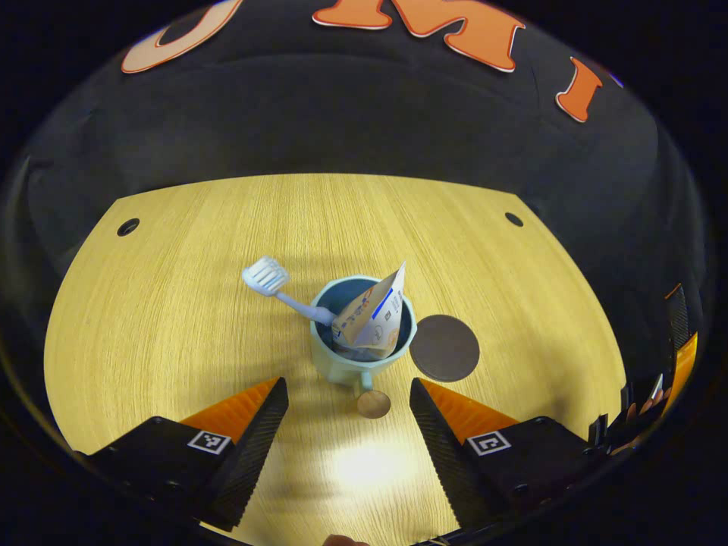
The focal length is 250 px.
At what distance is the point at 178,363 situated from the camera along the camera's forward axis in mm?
206

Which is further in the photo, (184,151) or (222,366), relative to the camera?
(184,151)

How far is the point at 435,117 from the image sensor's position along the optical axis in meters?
0.37

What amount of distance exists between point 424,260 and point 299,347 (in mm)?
244

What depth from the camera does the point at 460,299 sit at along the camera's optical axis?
0.34 meters

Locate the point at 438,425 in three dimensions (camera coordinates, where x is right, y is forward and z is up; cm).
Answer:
(3.6, 8.8, -7.9)

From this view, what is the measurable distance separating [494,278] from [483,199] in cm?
31.7

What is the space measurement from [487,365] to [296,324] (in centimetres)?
25.9

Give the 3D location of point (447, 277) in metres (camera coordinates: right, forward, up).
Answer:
(0.133, 0.368, -0.008)

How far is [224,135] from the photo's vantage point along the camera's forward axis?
13.34 inches

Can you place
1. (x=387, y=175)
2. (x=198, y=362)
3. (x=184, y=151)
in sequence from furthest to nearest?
1. (x=387, y=175)
2. (x=184, y=151)
3. (x=198, y=362)

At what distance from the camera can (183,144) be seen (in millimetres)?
321

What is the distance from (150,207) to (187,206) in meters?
0.12

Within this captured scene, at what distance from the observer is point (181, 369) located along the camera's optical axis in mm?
203

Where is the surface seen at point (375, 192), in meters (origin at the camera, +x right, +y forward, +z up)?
(0.027, 0.488, 0.192)

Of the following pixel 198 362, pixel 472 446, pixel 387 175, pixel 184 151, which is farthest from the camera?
pixel 387 175

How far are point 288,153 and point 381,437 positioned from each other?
542mm

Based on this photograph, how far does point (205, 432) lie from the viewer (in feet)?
0.20

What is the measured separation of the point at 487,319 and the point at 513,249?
243 millimetres

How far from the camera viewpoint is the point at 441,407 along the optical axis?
0.341 ft

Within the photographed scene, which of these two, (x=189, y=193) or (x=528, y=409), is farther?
(x=189, y=193)

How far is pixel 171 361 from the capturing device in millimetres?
205

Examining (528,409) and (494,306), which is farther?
(494,306)
